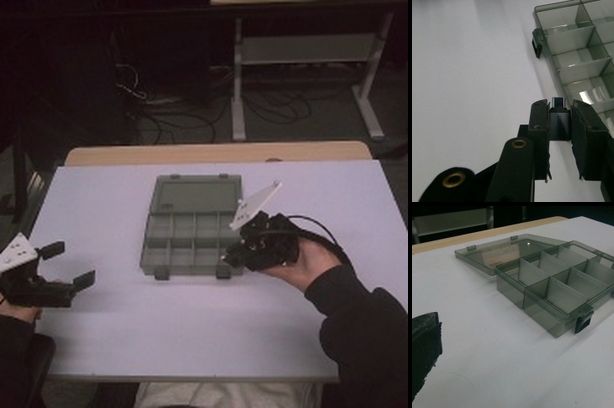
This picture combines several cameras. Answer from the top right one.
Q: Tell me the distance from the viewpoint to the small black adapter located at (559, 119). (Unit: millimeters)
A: 89 mm
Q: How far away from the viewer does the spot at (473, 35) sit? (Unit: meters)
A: 0.281 m
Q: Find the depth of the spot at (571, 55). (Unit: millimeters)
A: 247 mm
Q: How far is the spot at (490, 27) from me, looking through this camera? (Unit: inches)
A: 11.1 in
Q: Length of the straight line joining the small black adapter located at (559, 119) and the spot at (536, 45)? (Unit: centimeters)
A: 16.1 cm
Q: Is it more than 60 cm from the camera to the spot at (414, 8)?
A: no
